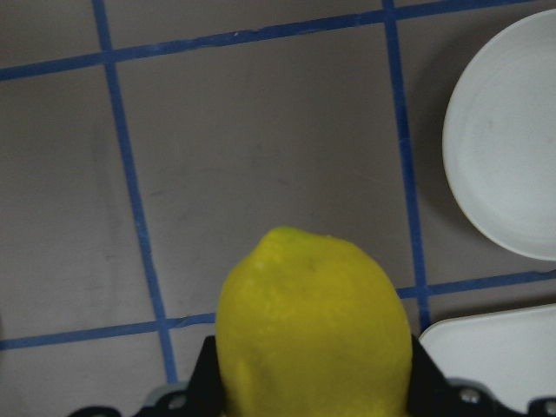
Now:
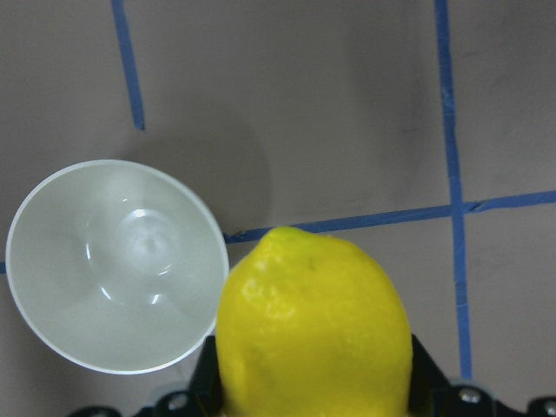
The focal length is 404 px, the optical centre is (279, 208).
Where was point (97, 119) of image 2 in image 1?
out of view
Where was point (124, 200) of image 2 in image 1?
out of view
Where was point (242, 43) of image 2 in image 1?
out of view
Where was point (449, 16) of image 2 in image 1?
[134, 161]
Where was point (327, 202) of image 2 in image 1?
[46, 319]
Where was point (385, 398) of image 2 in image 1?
moved
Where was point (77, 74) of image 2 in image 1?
out of view
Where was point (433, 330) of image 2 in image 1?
out of view
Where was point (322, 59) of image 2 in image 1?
[29, 198]
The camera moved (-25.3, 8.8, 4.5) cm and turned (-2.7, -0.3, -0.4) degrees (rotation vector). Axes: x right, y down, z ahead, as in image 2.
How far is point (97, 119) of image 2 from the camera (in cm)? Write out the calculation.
In image 1: out of view, so can't triangulate
Estimated depth ~ 32.4 cm
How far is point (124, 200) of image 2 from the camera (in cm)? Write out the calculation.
In image 1: out of view, so can't triangulate
Estimated depth ~ 33.1 cm
